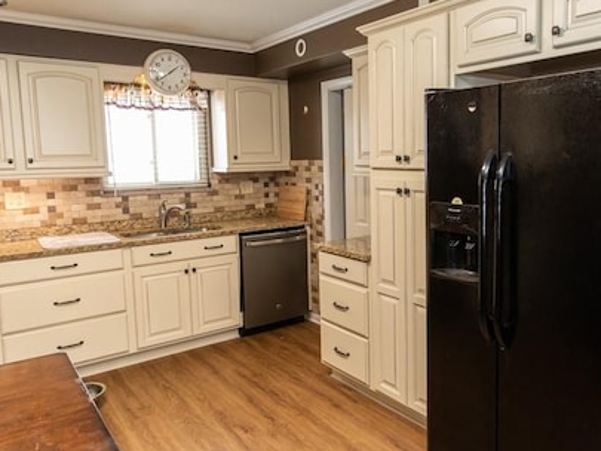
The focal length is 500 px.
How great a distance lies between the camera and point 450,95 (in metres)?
1.99

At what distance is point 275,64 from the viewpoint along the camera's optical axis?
13.3ft

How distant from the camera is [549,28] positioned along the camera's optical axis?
5.95 ft

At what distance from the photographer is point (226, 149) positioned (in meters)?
4.14

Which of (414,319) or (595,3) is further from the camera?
(414,319)

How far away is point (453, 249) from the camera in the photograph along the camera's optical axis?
208 centimetres

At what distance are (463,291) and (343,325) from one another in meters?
1.18

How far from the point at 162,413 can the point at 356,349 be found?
46.2 inches

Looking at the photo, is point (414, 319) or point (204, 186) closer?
point (414, 319)

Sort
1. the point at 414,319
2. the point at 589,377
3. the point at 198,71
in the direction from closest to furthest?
the point at 589,377 → the point at 414,319 → the point at 198,71

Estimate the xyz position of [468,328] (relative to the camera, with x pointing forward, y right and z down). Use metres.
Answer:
(2.00, 0.67, 0.41)

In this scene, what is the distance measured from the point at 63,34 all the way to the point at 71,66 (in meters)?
0.26

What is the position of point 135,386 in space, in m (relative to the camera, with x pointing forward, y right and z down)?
(3.30, -1.05, 1.03)

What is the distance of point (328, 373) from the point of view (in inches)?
133

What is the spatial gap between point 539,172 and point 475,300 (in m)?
0.55

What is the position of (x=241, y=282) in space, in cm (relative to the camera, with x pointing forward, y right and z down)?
(400, -46, 45)

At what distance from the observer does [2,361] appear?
313cm

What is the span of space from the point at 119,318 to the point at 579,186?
2960 millimetres

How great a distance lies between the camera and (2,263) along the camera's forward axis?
10.1 feet

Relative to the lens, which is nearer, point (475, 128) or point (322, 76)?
point (475, 128)

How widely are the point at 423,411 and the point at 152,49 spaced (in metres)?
3.16

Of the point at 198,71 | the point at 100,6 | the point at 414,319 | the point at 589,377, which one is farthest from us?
the point at 198,71

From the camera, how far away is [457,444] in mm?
2106
